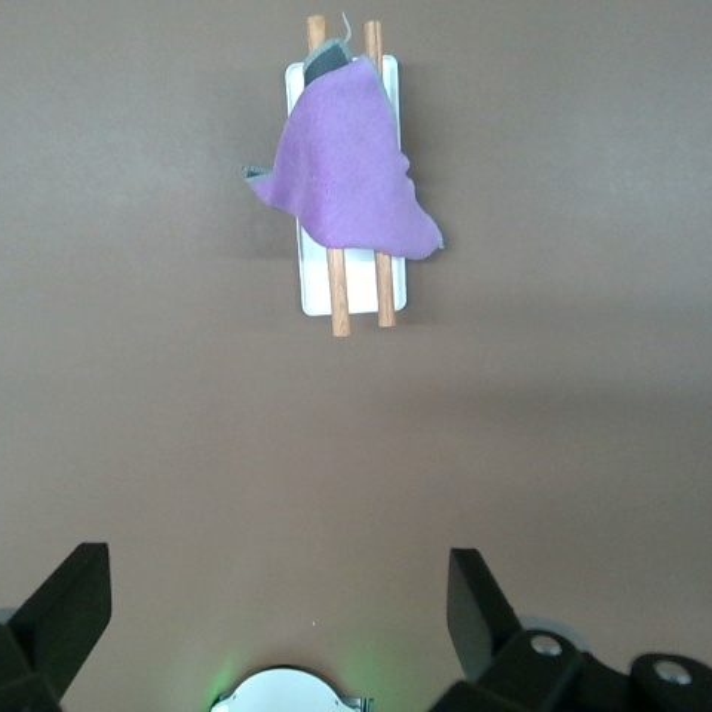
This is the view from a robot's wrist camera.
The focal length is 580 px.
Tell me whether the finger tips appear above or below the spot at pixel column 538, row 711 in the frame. above
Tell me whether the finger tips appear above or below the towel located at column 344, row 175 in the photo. below
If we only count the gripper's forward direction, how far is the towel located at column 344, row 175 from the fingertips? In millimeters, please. 297 millimeters
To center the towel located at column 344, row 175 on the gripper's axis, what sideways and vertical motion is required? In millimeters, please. right 31 millimeters, then up 181 millimeters
